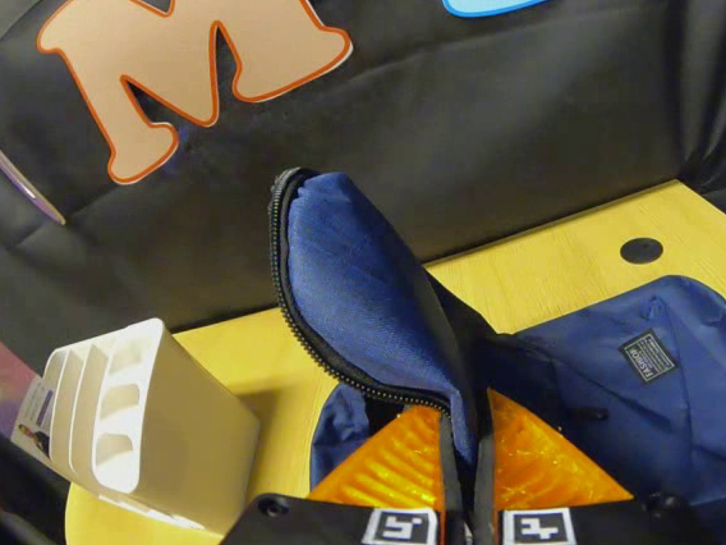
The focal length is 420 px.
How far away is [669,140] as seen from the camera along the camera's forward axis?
402 millimetres

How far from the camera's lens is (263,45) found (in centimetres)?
35.8

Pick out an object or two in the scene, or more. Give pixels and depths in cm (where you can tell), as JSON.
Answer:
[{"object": "dark blue fabric schoolbag", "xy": [693, 394], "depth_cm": 21.4}, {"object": "white bookshelf", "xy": [137, 421]}]

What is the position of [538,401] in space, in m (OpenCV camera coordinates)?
(0.122, 0.111, 0.267)

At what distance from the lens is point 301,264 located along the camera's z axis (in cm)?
12.1

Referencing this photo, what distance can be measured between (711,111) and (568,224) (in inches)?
10.99

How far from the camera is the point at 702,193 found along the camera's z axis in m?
0.441

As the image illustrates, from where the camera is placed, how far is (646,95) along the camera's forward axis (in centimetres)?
36.3

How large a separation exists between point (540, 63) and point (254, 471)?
59.8cm

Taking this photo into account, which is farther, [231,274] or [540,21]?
[231,274]

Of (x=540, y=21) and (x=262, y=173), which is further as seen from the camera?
(x=262, y=173)

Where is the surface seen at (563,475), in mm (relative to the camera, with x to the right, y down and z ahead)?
(45, 60, 82)

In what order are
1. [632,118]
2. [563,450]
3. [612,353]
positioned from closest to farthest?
[563,450]
[612,353]
[632,118]

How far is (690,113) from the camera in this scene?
36.4 centimetres

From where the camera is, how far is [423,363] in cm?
11.2

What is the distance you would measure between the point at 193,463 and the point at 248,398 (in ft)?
0.636

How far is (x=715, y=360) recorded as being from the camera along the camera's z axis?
219mm
